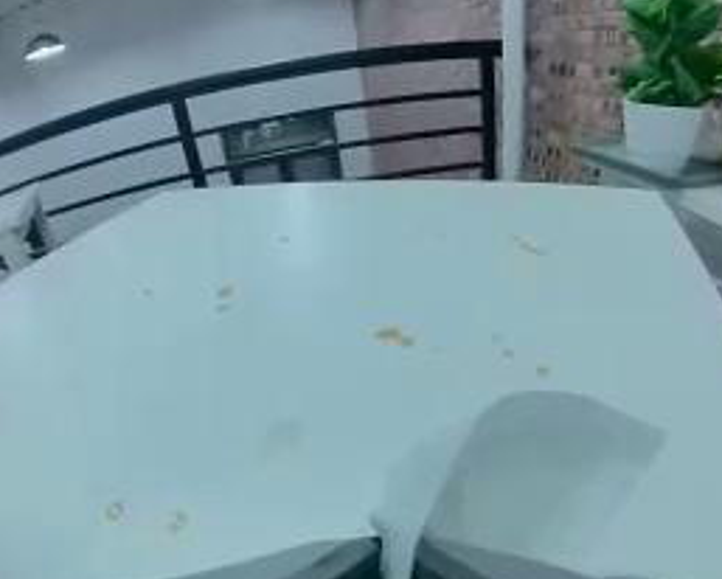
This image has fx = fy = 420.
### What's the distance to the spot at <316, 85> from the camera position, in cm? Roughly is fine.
I'd say 583cm.

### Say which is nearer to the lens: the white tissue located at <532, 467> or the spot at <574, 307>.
The white tissue located at <532, 467>, by the look of it.

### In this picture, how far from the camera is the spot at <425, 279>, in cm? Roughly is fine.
I'd say 32cm.

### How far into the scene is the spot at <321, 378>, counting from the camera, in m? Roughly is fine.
0.24m.

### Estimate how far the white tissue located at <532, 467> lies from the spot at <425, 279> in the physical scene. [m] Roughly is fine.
I get 0.19m.

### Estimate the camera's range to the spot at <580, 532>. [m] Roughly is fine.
0.13m or so.

